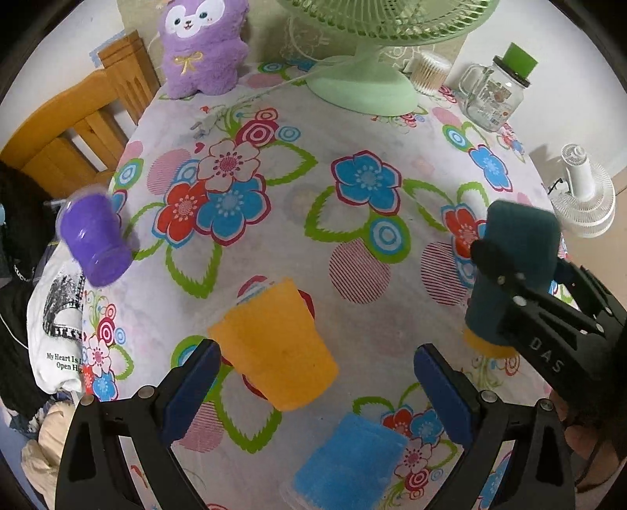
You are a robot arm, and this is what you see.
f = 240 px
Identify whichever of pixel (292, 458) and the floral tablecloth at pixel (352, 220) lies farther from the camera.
The floral tablecloth at pixel (352, 220)
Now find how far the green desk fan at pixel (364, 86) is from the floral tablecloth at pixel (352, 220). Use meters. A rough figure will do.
Approximately 0.21 m
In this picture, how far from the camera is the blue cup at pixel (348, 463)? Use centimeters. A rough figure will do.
Approximately 12 cm
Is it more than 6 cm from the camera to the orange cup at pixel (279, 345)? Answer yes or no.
Yes
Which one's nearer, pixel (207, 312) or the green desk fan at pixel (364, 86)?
Pixel (207, 312)
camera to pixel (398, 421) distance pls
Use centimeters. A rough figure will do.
Approximately 17 cm
